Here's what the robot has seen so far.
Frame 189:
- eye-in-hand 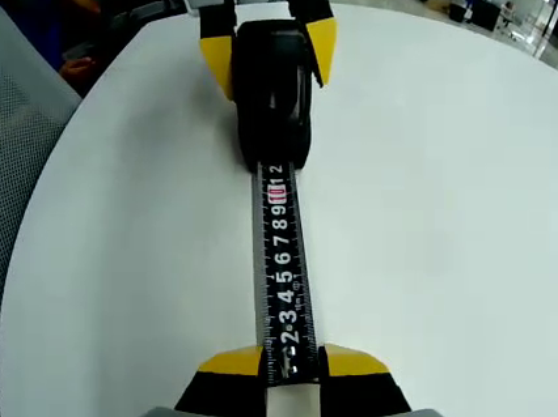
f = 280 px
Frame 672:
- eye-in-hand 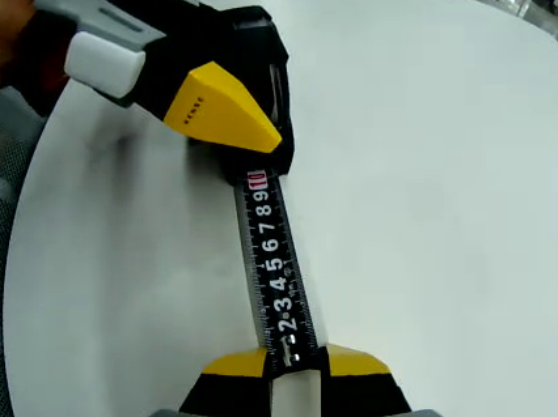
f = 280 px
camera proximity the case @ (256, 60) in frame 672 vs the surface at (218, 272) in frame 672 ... the case @ (256, 60) in frame 672
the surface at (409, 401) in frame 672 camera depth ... 4.2 inches
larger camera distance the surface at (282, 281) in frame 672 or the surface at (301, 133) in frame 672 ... the surface at (301, 133) in frame 672
